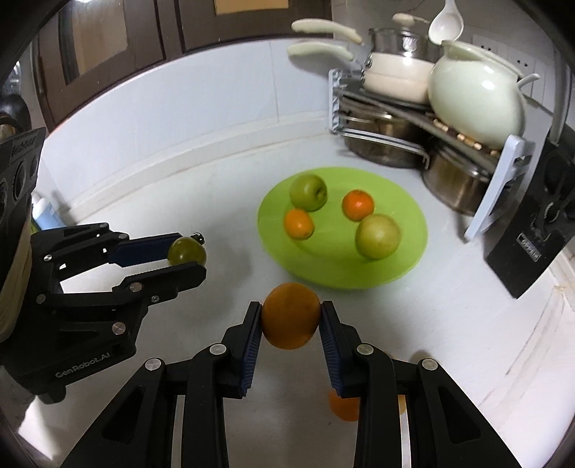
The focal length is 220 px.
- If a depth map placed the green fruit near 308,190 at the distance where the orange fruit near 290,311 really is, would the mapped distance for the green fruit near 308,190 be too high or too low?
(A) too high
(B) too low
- (B)
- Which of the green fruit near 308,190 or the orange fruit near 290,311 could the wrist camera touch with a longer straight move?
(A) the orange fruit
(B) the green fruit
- (B)
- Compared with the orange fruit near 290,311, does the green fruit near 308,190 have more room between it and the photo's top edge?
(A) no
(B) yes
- (A)
